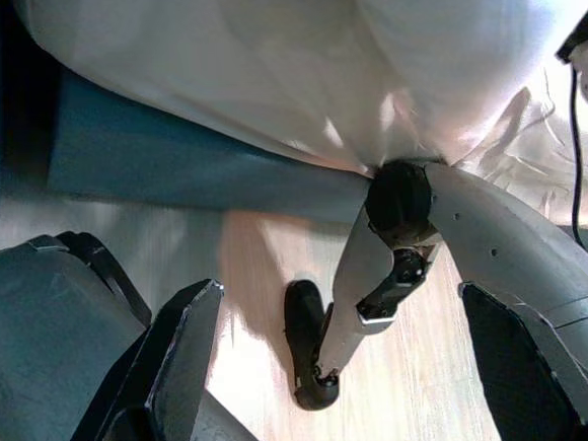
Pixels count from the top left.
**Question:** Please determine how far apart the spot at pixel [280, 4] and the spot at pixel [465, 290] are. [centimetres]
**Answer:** Looks like 18.1cm.

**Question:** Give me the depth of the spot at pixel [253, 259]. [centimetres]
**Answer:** Depth: 63.6cm.

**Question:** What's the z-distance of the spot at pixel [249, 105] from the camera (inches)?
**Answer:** About 11.4in from the camera.

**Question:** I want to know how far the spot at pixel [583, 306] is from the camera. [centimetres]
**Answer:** Around 21.5cm.

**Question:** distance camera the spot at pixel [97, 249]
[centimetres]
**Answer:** About 20.6cm.

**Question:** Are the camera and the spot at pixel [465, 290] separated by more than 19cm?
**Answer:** no

